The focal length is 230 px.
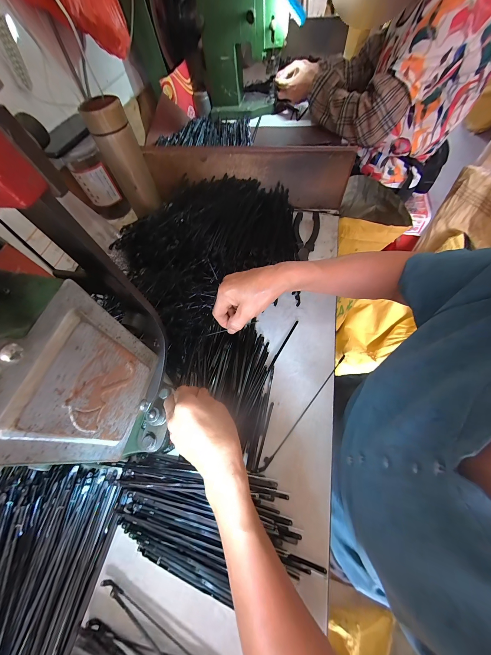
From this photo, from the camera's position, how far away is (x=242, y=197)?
45.0 centimetres

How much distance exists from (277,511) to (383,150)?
89.7cm

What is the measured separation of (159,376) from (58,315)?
0.16 metres

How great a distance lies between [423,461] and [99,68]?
944 millimetres

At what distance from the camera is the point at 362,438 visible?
0.26 m

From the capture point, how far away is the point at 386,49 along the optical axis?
58.6 centimetres

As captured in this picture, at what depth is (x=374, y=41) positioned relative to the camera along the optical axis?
1.953 feet

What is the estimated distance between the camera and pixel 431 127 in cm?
59.9

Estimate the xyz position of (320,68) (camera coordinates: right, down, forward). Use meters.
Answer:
(0.206, -0.707, 0.631)

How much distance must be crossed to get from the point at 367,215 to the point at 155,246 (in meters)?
0.61

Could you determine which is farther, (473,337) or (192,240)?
(192,240)

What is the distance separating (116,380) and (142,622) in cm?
27.2

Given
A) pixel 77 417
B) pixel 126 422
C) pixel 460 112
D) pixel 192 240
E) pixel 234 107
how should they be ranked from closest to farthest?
pixel 77 417, pixel 126 422, pixel 192 240, pixel 460 112, pixel 234 107

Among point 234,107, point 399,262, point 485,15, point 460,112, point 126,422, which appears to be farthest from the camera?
point 234,107

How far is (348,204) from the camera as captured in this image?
72.8 centimetres

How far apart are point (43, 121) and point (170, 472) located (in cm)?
61.6

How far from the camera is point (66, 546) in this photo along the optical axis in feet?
0.86

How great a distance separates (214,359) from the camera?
0.36 metres

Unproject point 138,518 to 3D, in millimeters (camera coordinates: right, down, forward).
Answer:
(-124, 220, 267)

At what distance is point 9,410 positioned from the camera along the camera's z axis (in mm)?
103

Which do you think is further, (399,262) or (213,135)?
(213,135)

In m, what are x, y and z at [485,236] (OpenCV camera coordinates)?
(0.710, -0.268, 0.686)

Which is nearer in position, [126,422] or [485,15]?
[126,422]
